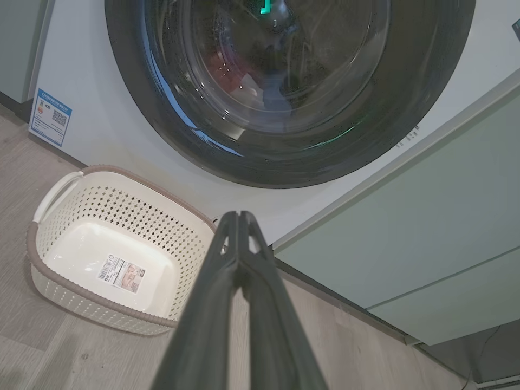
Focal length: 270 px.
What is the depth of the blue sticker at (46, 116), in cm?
55.5
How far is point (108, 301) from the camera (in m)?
0.35
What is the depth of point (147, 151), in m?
0.55
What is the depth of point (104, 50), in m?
0.42
